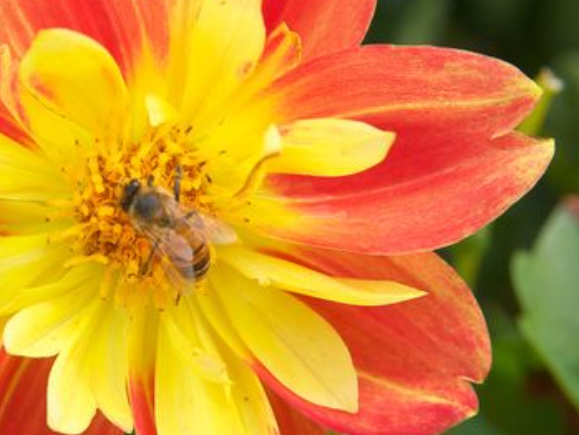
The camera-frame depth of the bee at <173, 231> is 24 cm.
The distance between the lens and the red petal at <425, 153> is 23 cm.
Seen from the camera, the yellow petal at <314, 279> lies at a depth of 23 cm.
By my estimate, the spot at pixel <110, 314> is 25 cm from the camera.
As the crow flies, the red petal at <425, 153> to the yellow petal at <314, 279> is 2 cm.
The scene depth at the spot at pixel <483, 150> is 23 cm.
